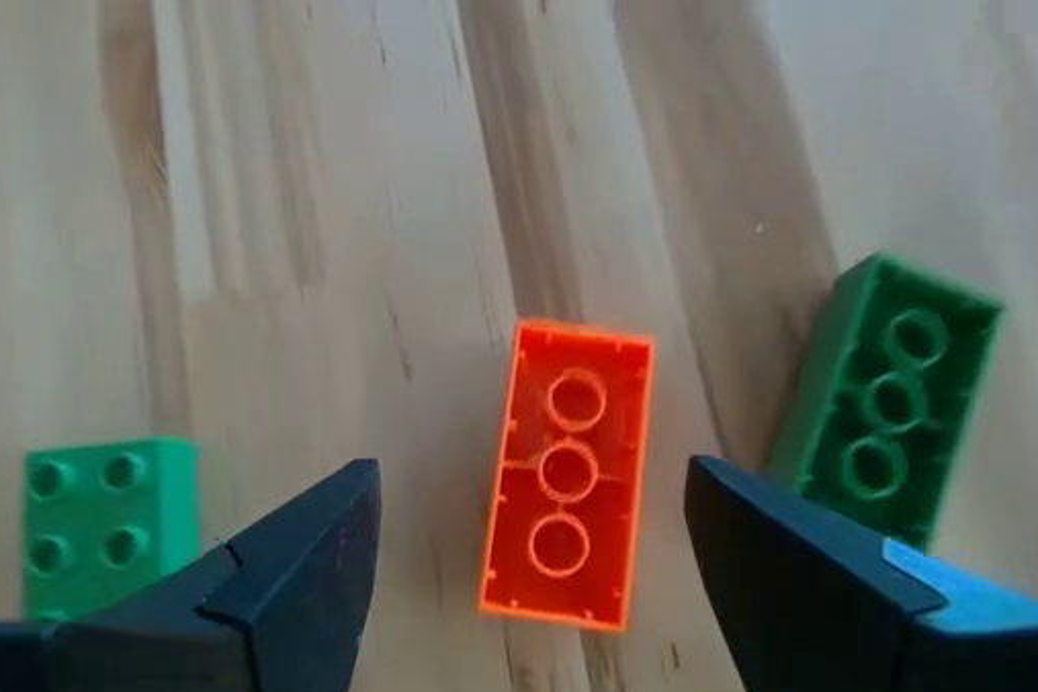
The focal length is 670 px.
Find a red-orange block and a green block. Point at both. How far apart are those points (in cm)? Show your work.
Red-orange block: at (568, 476), depth: about 14.9 cm
Green block: at (885, 400), depth: about 15.3 cm
Difference across the image: about 7.6 cm
Depth difference = 15.3 - 14.9 = 0.4 cm
Total distance = sqrt(difference across the image^2 + depth difference^2) = sqrt(7.6^2 + 0.4^2) = 7.6 cm
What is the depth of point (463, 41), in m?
0.19
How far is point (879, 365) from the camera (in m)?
0.15
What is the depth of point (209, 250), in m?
0.18
